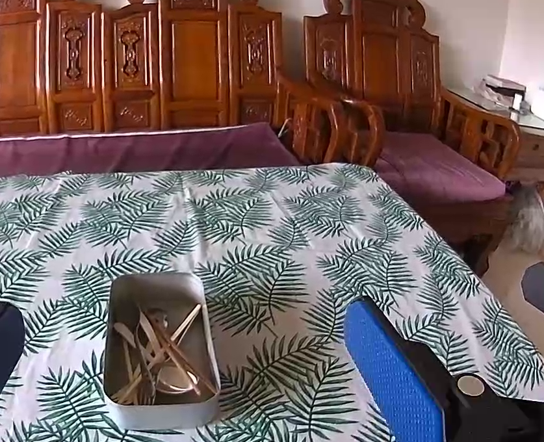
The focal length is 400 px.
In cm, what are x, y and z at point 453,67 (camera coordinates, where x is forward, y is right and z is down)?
(182.0, 98.2, -75.3)

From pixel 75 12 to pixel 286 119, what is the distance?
914 millimetres

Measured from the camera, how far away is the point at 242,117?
5.077 feet

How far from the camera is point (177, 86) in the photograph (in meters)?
1.429

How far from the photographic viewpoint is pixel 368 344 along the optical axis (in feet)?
0.375

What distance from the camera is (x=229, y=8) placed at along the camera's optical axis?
1381 millimetres

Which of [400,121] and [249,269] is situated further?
[400,121]

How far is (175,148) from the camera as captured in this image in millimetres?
1300

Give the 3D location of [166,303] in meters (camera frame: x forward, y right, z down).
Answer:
(0.542, -0.146, 0.118)

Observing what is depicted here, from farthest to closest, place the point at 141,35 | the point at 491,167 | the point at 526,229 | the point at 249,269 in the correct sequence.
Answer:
the point at 526,229
the point at 491,167
the point at 141,35
the point at 249,269

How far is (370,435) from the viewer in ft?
1.345

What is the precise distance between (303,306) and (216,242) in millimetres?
201

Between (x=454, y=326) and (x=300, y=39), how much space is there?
135.4 centimetres

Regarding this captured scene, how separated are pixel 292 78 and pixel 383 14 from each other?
556mm

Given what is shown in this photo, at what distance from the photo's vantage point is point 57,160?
1.132 m

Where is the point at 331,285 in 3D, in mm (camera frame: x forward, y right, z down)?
(634, 98, 103)

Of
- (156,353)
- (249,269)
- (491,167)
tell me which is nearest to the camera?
(156,353)

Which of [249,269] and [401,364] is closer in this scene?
[401,364]

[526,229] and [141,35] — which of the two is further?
[526,229]

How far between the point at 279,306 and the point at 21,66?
135.2cm

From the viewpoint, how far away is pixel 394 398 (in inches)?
3.76

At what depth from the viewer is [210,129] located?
1471mm

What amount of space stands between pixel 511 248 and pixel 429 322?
59.15 inches
